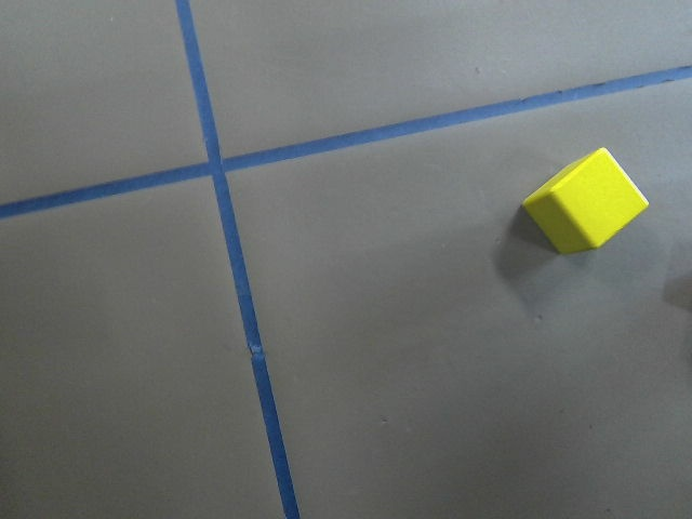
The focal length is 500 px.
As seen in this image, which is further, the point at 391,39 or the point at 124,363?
the point at 391,39

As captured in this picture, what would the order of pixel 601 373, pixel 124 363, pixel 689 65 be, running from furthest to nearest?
pixel 689 65 > pixel 601 373 > pixel 124 363

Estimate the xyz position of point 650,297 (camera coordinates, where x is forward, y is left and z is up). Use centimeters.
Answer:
(37.8, -22.9, -2.7)

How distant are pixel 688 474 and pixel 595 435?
7.7cm

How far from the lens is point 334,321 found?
1.183 feet

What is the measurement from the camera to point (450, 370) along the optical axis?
36.3 cm

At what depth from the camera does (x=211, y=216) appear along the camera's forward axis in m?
0.36

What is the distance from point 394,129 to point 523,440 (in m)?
0.25

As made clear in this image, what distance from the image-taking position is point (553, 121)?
0.38 m

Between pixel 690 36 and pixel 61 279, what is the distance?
512 millimetres

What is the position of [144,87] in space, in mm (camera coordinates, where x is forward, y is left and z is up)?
(364, 146, 127)

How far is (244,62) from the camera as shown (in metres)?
0.37

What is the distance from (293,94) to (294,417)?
0.767 ft

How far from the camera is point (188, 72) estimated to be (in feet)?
1.20

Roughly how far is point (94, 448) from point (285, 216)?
206 millimetres

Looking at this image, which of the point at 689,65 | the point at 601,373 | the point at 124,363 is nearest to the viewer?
the point at 124,363

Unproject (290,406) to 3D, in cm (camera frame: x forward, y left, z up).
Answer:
(35.3, 3.9, -10.1)

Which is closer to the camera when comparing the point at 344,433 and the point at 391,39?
the point at 344,433

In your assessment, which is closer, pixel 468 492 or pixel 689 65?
pixel 468 492

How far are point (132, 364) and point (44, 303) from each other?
0.243 feet

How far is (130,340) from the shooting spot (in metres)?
0.35

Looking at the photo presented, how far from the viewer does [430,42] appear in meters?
0.38

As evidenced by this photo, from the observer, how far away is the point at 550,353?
1.211 feet
